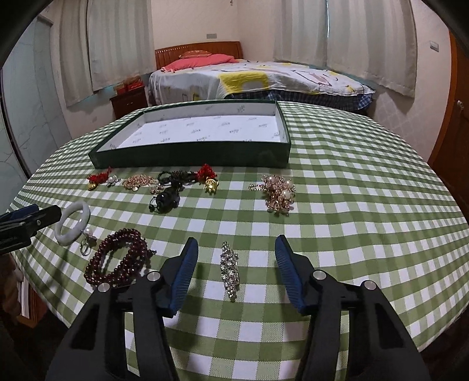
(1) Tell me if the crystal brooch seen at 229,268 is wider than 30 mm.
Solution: No
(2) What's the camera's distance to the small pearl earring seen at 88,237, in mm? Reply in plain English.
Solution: Relative to the camera, the small pearl earring seen at 88,237 sits at a depth of 138 mm.
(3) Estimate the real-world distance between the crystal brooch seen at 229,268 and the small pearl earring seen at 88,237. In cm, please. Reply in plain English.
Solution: The 3D distance between the crystal brooch seen at 229,268 and the small pearl earring seen at 88,237 comes to 15.2 cm.
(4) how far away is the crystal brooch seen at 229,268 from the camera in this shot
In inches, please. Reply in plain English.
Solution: The z-distance from the camera to the crystal brooch seen at 229,268 is 5.1 in.
